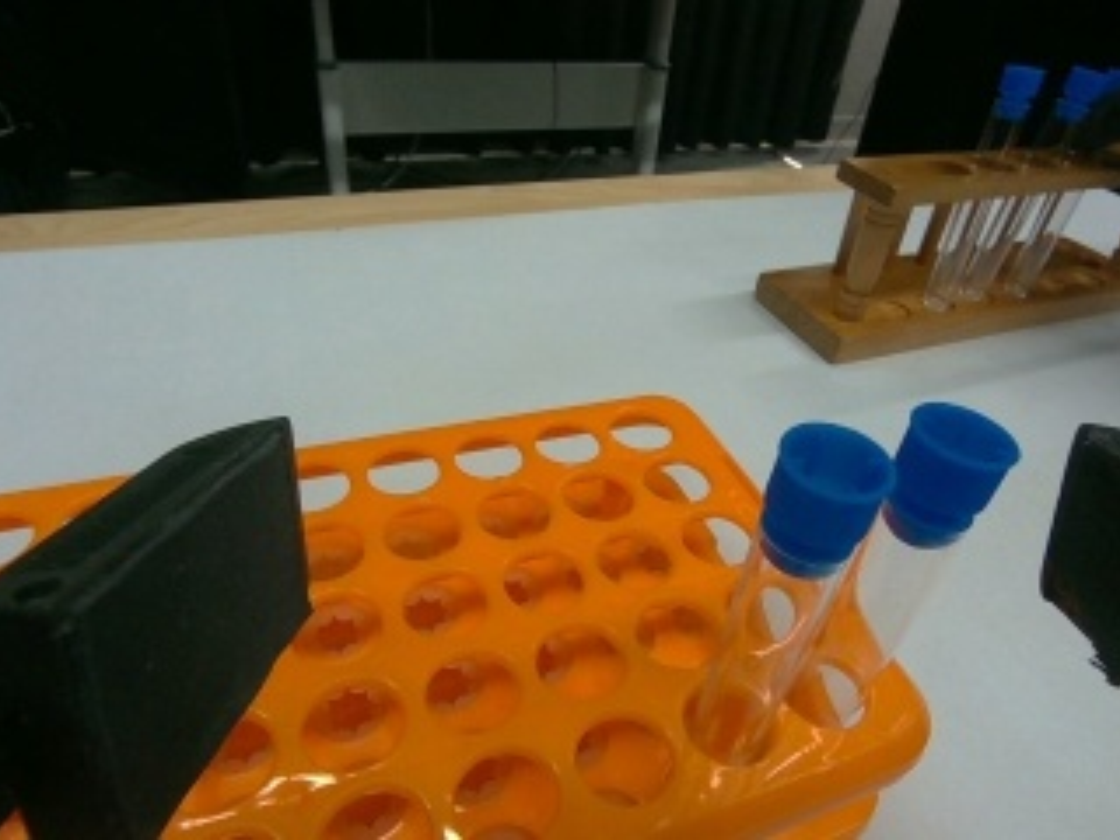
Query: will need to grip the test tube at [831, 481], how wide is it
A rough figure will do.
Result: Roughly 14 mm.
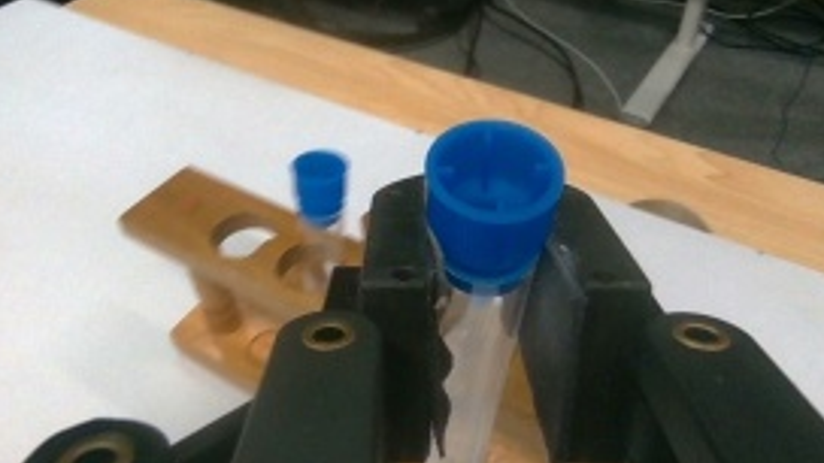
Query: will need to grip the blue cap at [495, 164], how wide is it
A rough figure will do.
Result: Roughly 13 mm.
